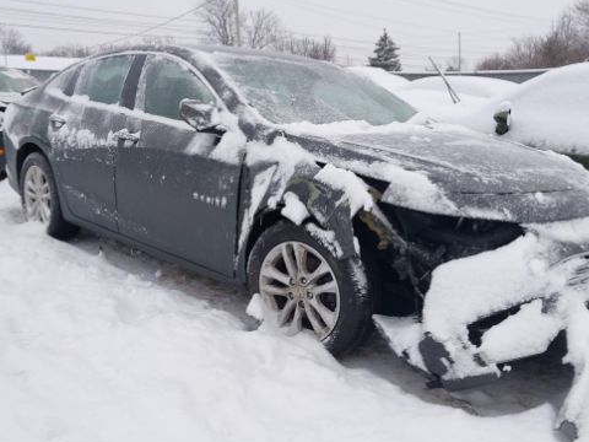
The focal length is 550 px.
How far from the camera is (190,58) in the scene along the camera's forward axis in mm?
3363

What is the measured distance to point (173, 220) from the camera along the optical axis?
3.24m

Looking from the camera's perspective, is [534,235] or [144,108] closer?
[534,235]

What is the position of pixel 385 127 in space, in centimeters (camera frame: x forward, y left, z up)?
(320, -53, 55)

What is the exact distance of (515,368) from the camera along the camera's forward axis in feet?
8.93

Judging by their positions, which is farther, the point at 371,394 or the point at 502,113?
the point at 502,113

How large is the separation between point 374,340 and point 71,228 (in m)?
2.68

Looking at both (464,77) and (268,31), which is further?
(268,31)

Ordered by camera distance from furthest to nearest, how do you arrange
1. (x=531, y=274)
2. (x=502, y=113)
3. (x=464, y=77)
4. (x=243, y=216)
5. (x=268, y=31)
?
(x=268, y=31)
(x=464, y=77)
(x=502, y=113)
(x=243, y=216)
(x=531, y=274)

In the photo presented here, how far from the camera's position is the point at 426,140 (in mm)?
2933

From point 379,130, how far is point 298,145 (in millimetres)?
586

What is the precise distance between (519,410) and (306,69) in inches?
95.5

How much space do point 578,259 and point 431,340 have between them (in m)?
0.71

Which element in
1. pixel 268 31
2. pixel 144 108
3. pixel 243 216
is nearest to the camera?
pixel 243 216

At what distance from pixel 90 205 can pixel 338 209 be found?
7.08ft

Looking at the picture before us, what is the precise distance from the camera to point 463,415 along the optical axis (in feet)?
7.28

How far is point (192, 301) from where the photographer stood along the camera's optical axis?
11.1 ft

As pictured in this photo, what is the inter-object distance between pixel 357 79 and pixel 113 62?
1757 millimetres

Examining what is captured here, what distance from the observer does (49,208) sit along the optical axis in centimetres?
449

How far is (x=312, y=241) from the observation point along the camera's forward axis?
8.42 feet

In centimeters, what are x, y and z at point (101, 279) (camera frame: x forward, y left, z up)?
(358, 123, -37)

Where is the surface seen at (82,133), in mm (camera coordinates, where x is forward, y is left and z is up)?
(3906, 1473, 611)

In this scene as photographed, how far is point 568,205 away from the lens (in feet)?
7.82
